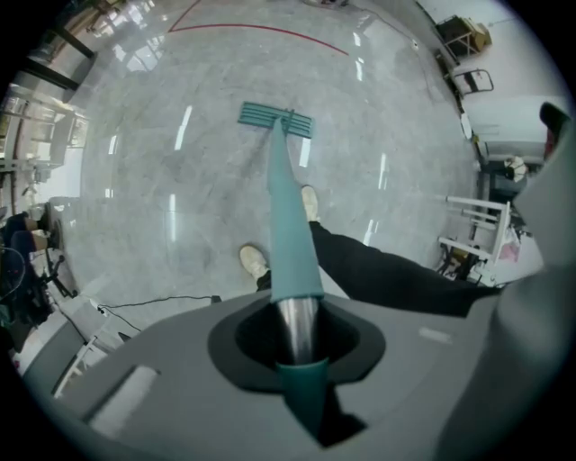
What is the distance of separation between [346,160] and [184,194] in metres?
0.759

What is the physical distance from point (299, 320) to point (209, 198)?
0.569 metres

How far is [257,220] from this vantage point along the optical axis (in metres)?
0.572

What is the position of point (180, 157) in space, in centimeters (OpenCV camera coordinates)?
(-44.5, -29.4, 43.4)

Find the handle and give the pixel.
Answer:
(290,216)

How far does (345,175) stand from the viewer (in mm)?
613

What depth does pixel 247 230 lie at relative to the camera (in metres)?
0.574

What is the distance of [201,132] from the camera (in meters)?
0.430

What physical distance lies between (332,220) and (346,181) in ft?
0.683

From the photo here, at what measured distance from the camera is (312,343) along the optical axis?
7.3 centimetres

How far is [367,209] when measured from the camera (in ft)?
2.260

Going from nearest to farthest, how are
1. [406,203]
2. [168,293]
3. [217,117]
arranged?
[217,117] → [168,293] → [406,203]

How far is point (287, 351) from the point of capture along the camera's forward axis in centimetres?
7.2

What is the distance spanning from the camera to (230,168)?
49.8 centimetres

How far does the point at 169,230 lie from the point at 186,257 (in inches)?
5.59

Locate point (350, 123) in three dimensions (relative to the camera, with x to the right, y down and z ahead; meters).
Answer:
(0.319, -0.535, 0.556)

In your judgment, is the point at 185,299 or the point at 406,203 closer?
the point at 185,299

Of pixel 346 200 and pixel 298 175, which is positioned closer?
pixel 298 175
